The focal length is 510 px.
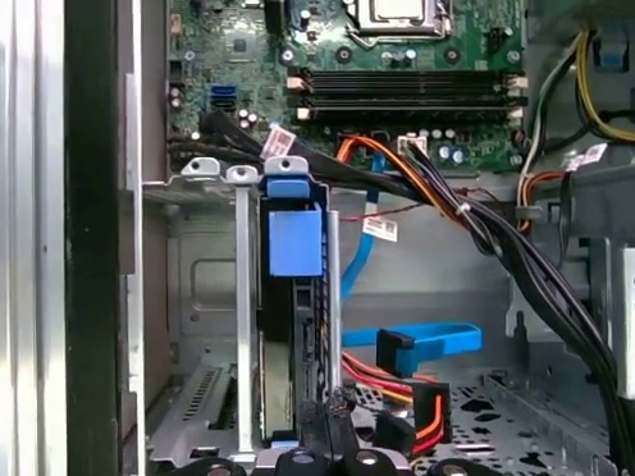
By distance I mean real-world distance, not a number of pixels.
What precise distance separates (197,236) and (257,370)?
16.3 cm

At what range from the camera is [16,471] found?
0.349 meters

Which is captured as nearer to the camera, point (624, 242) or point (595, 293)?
point (624, 242)

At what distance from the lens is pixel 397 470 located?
116 millimetres

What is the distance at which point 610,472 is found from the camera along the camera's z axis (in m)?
0.220

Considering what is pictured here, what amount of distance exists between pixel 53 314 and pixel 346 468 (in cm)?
30.1

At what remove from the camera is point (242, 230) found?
0.204 meters

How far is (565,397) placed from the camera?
0.318 metres

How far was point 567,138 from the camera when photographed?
0.365 m

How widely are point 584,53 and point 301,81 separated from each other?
0.188 metres

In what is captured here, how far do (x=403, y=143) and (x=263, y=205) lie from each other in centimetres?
15.0

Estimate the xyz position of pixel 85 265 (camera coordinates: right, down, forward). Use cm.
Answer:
(-8.4, 1.0, 18.0)

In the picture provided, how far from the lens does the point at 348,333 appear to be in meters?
0.265

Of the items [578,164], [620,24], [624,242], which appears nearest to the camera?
[624,242]

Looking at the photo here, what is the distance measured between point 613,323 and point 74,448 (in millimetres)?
220

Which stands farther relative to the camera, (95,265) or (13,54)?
(13,54)

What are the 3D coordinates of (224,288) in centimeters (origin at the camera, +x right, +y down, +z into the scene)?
(-6.5, 3.5, 35.4)

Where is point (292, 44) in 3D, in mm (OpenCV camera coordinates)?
(-17, -132, 341)

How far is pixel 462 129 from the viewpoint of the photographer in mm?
343

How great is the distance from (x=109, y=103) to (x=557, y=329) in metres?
0.222

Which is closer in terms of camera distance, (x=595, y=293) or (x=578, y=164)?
(x=578, y=164)

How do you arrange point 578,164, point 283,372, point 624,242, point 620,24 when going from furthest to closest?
point 620,24 → point 578,164 → point 624,242 → point 283,372

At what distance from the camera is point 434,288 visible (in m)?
0.370
